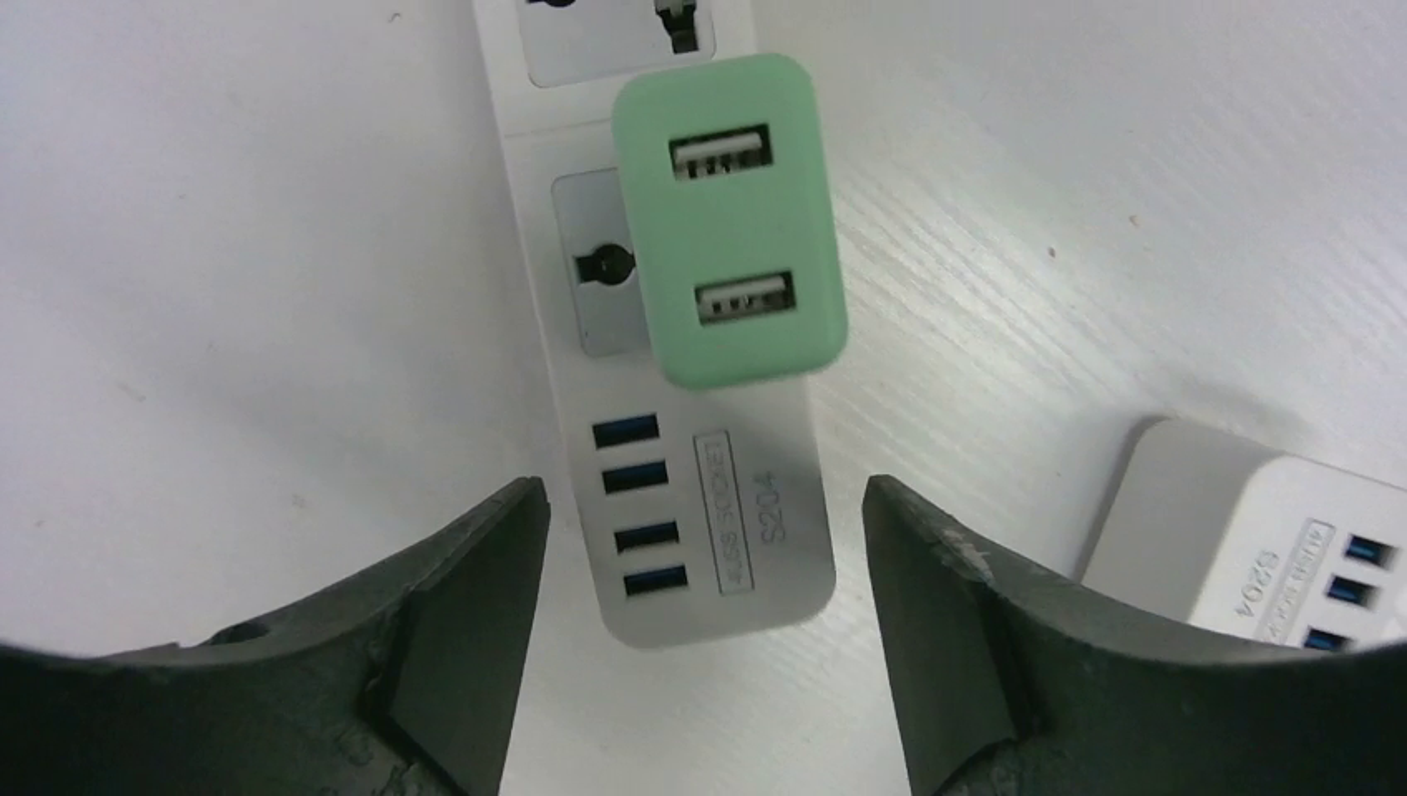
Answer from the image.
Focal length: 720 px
Query: Ignoring horizontal offset, is the green plug down or up from the white power strip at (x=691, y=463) in the frame?
Result: Up.
Query: The green plug is staying where it is; to get the white power strip there, must it go farther from the camera or closer to it?
Result: Closer.
Query: Is the green plug thinner than 0.05 m across?
Result: Yep.
